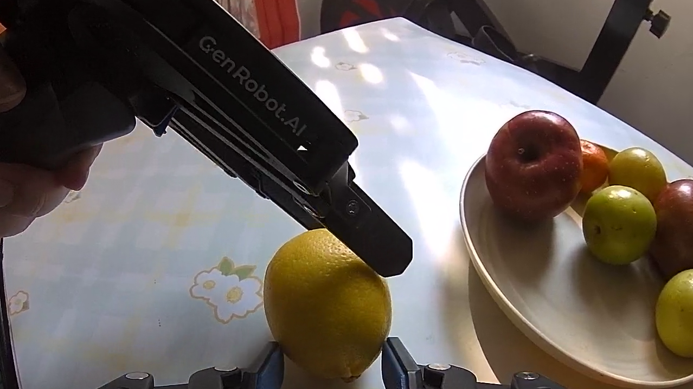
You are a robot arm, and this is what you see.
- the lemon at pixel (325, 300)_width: 2.0 in
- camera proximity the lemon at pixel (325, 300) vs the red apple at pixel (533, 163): The lemon
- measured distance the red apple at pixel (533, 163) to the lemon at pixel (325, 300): 5.7 in
